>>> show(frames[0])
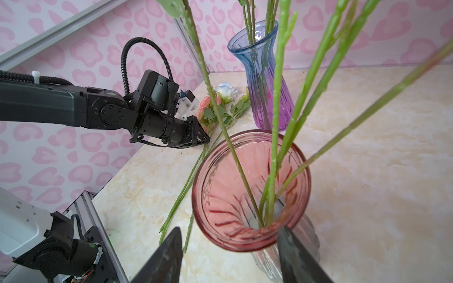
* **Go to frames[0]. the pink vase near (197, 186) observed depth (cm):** 15.2
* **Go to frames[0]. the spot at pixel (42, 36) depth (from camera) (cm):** 47.2
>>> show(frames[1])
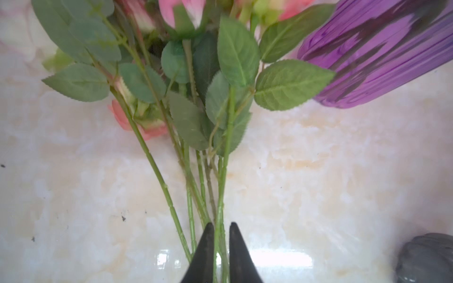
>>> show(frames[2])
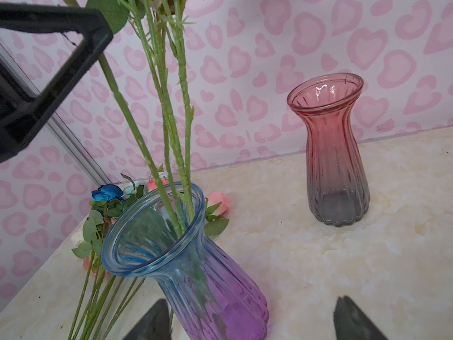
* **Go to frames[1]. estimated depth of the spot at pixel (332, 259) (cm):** 19.7
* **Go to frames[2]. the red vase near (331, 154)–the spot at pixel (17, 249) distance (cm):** 85.0
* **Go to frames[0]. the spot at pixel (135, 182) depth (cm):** 55.4
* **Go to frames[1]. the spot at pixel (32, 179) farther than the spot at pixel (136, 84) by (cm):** 3.7
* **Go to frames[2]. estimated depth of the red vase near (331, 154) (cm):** 32.7
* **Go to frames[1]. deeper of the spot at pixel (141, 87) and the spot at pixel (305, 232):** spot at pixel (305, 232)
